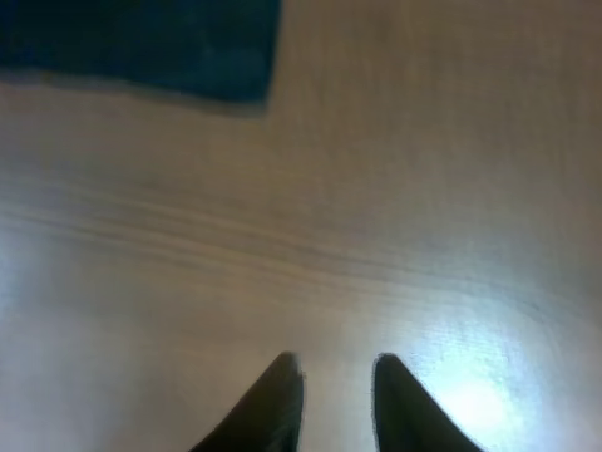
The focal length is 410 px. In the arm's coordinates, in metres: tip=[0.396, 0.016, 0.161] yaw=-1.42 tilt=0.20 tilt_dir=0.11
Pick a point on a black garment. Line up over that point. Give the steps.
Black garment: at (186, 45)
Going straight down, the gripper lands at: (336, 218)
Offset right in the image ≈ -0.089 m
Offset up in the image ≈ 0.101 m
Image right, in the arm's axes = (cos(yaw), sin(yaw)) = (cos(-1.42), sin(-1.42)) = (0.150, -0.989)
Image up, in the arm's axes = (-sin(yaw), cos(yaw)) = (0.989, 0.150)
Move = offset right * image right + offset up * image up = -0.089 * (0.150, -0.989) + 0.101 * (0.989, 0.150) = (0.087, 0.103) m
Target = tip + move = (0.396, 0.016) + (0.087, 0.103) = (0.483, 0.119) m
Distance to move = sqrt(0.087^2 + 0.103^2) = 0.135 m
Lined up already (within 0.02 m)? 0.135 >= 0.02, so no
